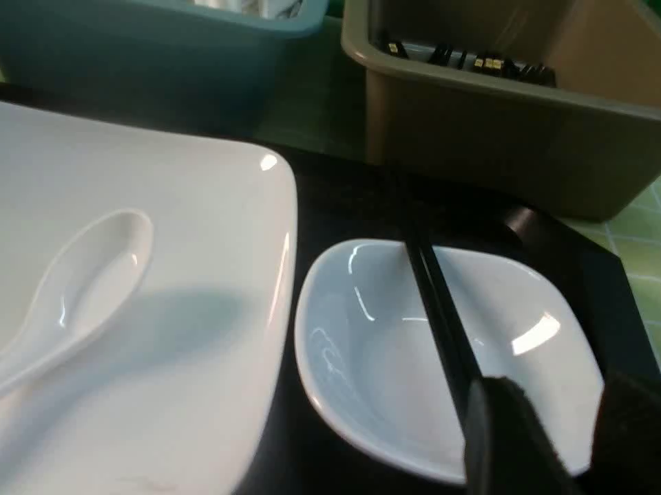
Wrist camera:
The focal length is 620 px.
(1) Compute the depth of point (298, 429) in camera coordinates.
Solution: Approx. 24.1 cm.
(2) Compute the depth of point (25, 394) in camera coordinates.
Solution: Approx. 23.2 cm.
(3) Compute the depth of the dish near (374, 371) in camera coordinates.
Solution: Approx. 26.4 cm.
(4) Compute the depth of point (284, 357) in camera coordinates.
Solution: Approx. 26.7 cm.
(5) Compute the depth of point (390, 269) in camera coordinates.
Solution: Approx. 28.9 cm.
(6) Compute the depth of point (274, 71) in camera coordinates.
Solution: Approx. 36.7 cm.
